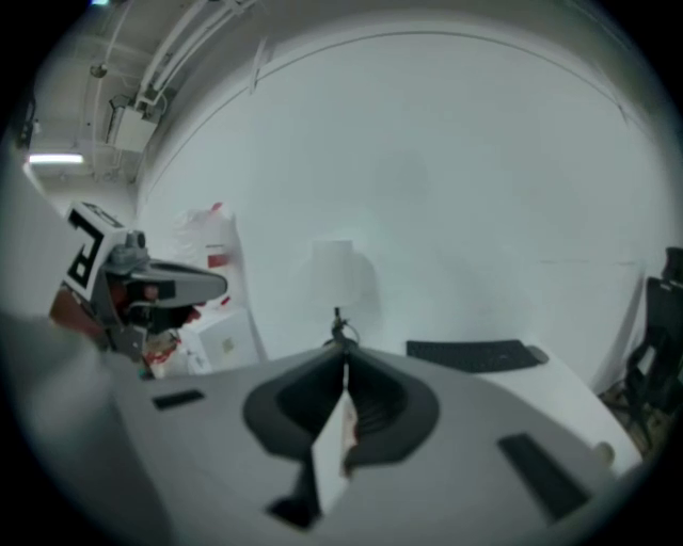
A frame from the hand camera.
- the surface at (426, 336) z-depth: 503 mm
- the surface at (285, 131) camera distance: 553 mm
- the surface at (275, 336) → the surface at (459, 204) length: 934 mm
